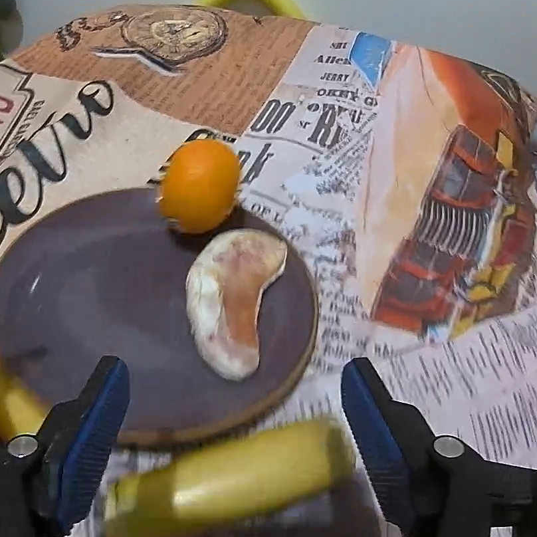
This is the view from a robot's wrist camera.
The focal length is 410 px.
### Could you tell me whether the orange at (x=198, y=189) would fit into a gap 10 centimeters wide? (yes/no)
yes

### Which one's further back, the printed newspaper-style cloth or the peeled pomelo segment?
the printed newspaper-style cloth

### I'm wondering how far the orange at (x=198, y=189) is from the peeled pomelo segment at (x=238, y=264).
5.1 centimeters

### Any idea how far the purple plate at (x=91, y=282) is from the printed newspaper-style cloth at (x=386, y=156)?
25.5 centimeters

